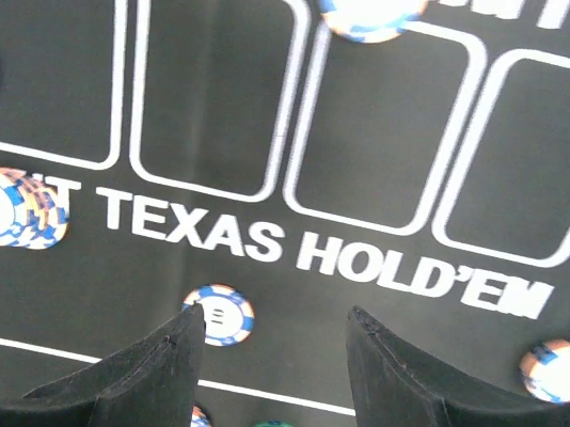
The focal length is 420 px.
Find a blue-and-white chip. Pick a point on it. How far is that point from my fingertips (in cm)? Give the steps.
Where the fingertips would meet: pixel (273, 316), depth ~ 14.9 cm
Blue-and-white chip: pixel (219, 315), depth ~ 24.2 cm
Forward = object depth - fingertip depth = 24.2 - 14.9 = 9.3 cm
Right of the fingertips ~ -3.2 cm
Down from the fingertips ~ 1.2 cm
Straight-line distance = sqrt(forward**2 + right**2 + down**2) = sqrt(9.3**2 + (-3.2)**2 + 1.2**2) = 9.9 cm
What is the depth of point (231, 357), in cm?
25.8
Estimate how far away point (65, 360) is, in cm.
26.6
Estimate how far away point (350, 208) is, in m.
0.214
